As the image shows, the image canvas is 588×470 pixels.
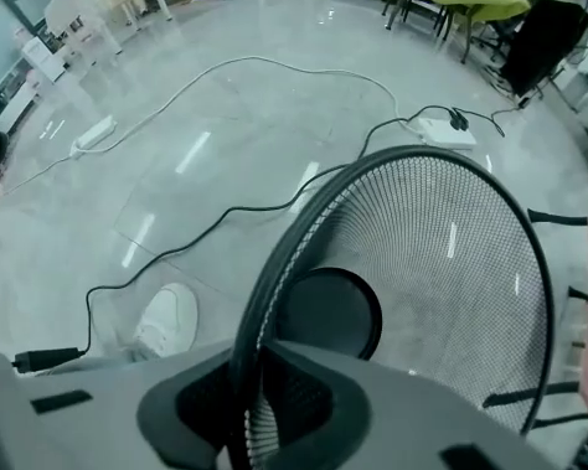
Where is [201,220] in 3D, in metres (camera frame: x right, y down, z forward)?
(-0.185, -0.033, 0.349)

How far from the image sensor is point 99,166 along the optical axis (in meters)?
0.39

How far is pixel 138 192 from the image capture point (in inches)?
14.38

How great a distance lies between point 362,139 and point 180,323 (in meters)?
0.57

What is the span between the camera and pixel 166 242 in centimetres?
33.2

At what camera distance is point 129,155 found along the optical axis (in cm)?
40.2

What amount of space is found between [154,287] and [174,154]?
0.33 m

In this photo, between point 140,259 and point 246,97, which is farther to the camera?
point 246,97

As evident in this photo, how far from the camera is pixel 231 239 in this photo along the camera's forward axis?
33.8 centimetres

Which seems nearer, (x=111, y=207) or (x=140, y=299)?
(x=140, y=299)

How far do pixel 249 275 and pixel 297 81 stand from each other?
0.58 meters

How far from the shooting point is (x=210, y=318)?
29.6 cm

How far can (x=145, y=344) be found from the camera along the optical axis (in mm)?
268

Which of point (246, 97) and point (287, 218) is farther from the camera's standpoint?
point (246, 97)

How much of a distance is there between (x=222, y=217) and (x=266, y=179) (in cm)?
12.0

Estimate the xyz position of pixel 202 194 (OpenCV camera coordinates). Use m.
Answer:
(-0.192, -0.091, 0.367)

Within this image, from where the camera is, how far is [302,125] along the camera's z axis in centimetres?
43.3

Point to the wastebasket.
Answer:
(448, 269)
